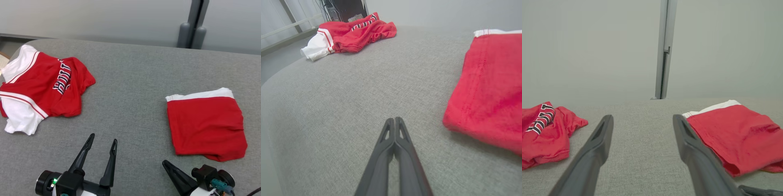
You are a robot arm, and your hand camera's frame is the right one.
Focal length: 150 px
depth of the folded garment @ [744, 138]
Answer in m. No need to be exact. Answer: 0.26 m.
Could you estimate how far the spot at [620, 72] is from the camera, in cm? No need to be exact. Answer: 75 cm.
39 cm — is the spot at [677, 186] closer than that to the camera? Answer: Yep.
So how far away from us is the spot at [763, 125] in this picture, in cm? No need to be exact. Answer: 29 cm.
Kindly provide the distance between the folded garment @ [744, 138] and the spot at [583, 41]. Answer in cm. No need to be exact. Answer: 70 cm.
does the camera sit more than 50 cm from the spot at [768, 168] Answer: Nope.
